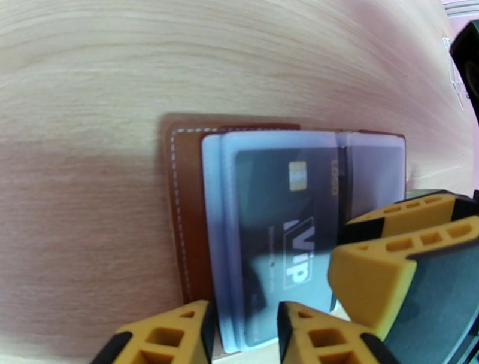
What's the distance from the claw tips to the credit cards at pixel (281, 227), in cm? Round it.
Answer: 4 centimetres.
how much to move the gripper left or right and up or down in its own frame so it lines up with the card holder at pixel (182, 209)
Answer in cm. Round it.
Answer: The gripper should go 2 centimetres to the left and 4 centimetres up.
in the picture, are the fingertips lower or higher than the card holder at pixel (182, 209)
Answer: The fingertips are lower in the picture.
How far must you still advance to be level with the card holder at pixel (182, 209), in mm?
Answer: 14 millimetres.
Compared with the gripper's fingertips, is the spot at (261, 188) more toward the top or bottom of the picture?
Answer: The spot at (261, 188) is closer to the top edge than the gripper's fingertips.
